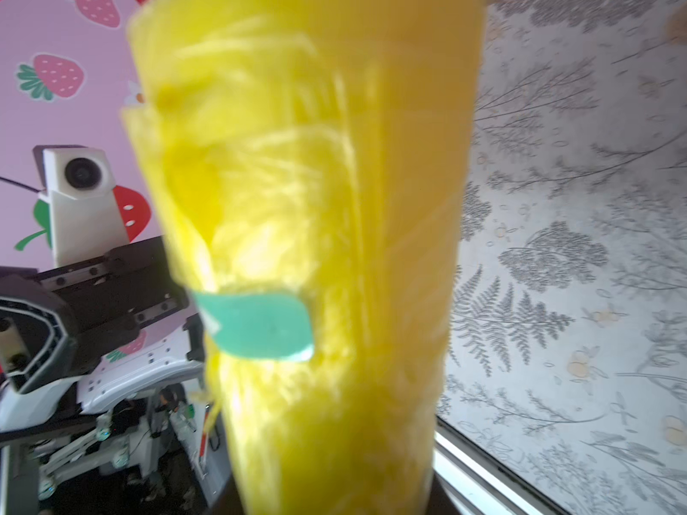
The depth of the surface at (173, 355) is 43.5 centimeters.
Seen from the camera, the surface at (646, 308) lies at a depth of 22.4 centimeters.
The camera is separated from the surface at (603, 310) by 24.0 centimeters.
